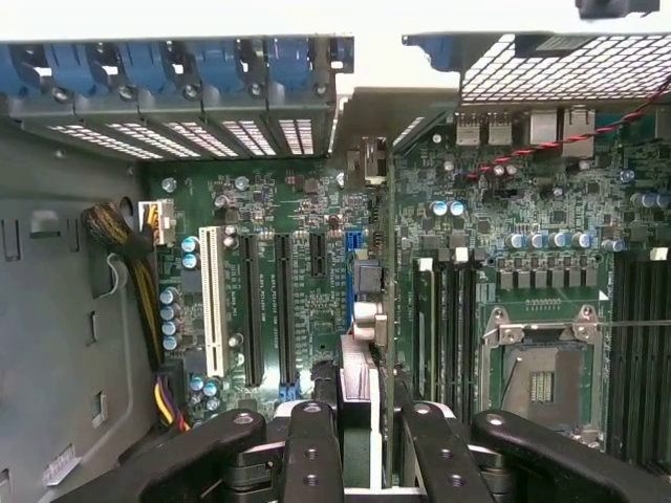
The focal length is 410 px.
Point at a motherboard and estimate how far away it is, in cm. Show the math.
Position in the image: (506, 252)
Edges: (161, 292), (621, 285)
Span in pixels = √((621 - 161)² + (292 - 285)²) = 460 px
Physical span ≈ 27.6 cm
Distance from the camera = focal length · physical span / span in pixels = 410 · 27.6 / 460 = 24.6 cm
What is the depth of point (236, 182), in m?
0.239
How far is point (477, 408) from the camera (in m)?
0.255
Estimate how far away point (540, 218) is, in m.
0.248
